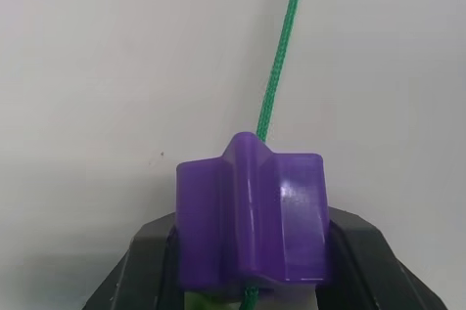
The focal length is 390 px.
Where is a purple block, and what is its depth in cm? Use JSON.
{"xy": [254, 215], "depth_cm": 7.3}
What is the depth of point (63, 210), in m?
0.106
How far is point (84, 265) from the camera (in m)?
0.102
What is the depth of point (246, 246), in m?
0.070
